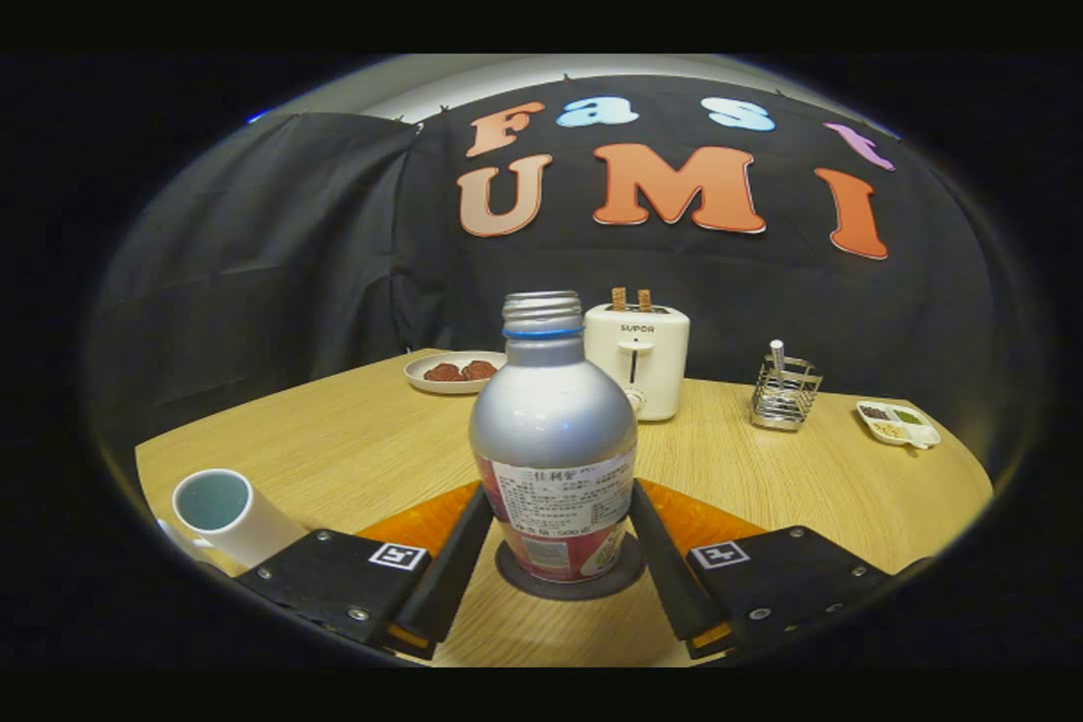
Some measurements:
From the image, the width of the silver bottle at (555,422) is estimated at 5.8 centimeters.
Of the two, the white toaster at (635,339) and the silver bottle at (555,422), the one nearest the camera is the silver bottle.
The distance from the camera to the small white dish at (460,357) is 72.1 centimeters.
